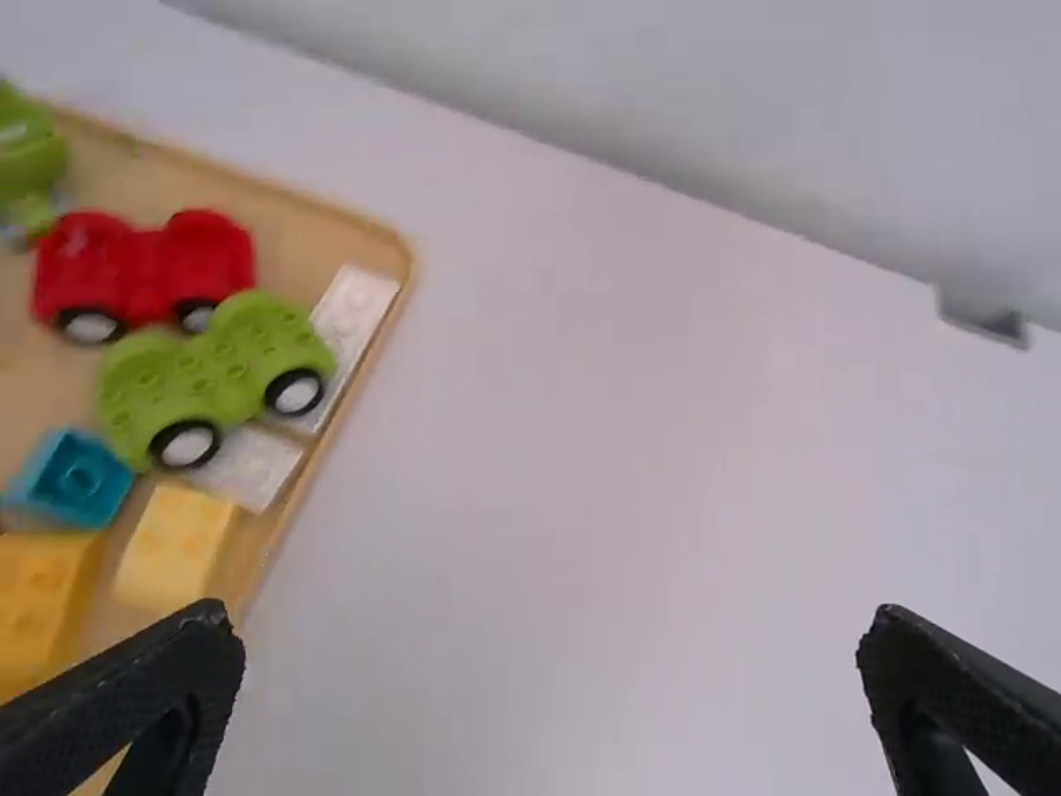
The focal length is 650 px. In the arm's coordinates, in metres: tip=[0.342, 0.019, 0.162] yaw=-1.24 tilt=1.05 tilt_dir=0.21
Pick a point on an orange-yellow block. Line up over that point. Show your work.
Orange-yellow block: at (174, 546)
Going straight down, the gripper lands at: (450, 756)
Error right in the image ≈ -0.114 m
Error up in the image ≈ 0.068 m
Image right, in the arm's axes = (cos(yaw), sin(yaw)) = (cos(-1.24), sin(-1.24)) = (0.325, -0.946)
Image up, in the arm's axes = (-sin(yaw), cos(yaw)) = (0.946, 0.325)
Move = error right × image right + error up × image up = -0.114 × (0.325, -0.946) + 0.068 × (0.946, 0.325) = (0.027, 0.130) m
New position = tip + move = (0.342, 0.019) + (0.027, 0.130) = (0.369, 0.149) m
Distance to move = √(0.027² + 0.130²) = 0.133 m
Already lined up (within 0.02 m)? 0.133 ≥ 0.02, so no
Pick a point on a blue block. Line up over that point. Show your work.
Blue block: at (72, 481)
Going straight down, the gripper lands at: (450, 756)
Error right in the image ≈ -0.160 m
Error up in the image ≈ 0.092 m
Image right, in the arm's axes = (cos(yaw), sin(yaw)) = (cos(-1.24), sin(-1.24)) = (0.325, -0.946)
Image up, in the arm's axes = (-sin(yaw), cos(yaw)) = (0.946, 0.325)
Move = error right × image right + error up × image up = -0.160 × (0.325, -0.946) + 0.092 × (0.946, 0.325) = (0.035, 0.181) m
New position = tip + move = (0.342, 0.019) + (0.035, 0.181) = (0.377, 0.200) m
Distance to move = √(0.035² + 0.181²) = 0.184 m
Already lined up (within 0.02 m)? 0.184 ≥ 0.02, so no
